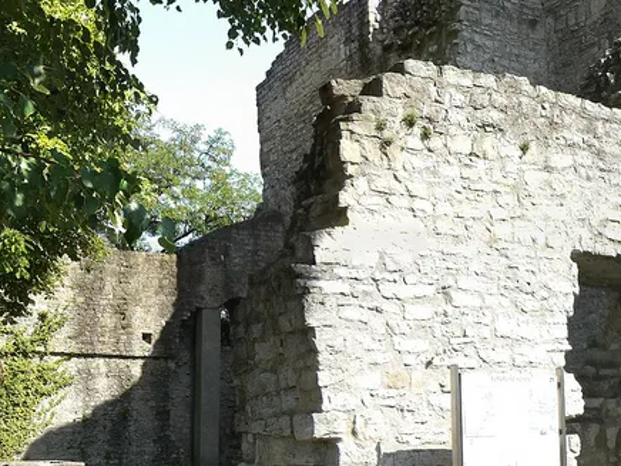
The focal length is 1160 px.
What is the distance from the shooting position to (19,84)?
24.9 feet

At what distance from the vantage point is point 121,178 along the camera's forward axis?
14.4ft

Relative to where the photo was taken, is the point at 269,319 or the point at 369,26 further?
the point at 369,26

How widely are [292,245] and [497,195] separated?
1.31 meters

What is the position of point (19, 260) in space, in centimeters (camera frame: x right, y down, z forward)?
(-325, 30, 1325)

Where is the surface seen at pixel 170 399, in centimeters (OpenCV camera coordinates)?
(-223, 267, 1886)

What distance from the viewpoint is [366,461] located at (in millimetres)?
6242

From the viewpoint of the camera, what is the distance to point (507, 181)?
6927 mm

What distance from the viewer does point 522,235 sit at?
696 centimetres

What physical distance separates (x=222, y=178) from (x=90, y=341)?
19401mm

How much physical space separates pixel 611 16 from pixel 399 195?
32.4 feet

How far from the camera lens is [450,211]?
672 centimetres

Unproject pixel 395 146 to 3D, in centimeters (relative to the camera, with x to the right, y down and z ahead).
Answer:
(49, -50, 657)

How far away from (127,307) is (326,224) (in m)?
12.6

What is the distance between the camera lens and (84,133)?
8.87m

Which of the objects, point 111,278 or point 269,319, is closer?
point 269,319

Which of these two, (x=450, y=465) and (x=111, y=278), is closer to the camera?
(x=450, y=465)

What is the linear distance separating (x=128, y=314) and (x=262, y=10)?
37.1ft

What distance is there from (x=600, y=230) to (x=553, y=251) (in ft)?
1.39

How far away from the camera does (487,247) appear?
6.81m

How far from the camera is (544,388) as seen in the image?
21.3 ft
